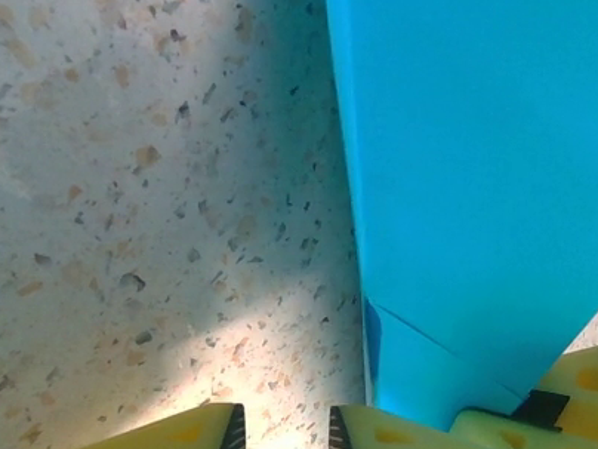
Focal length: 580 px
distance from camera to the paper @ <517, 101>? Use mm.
approximately 95 mm
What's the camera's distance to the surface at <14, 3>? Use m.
approximately 0.066 m
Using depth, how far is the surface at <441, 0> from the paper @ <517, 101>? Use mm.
approximately 21 mm
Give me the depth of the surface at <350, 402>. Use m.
approximately 0.145 m
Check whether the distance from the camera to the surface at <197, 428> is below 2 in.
no
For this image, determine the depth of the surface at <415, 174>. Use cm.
approximately 10.4 cm
